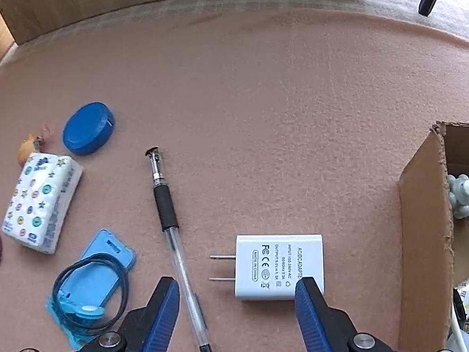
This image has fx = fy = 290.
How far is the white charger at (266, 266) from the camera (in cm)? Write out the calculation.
Physical size: about 3.4 cm
Edges: (266, 234), (266, 299)
Size in pixels = 299 - 234 = 65 px
Distance from the camera = focal length * physical size / size in pixels = 290 * 3.4 / 65 = 15.2 cm
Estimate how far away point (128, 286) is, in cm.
17.4
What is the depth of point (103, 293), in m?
0.17
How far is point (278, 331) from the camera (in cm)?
15.7
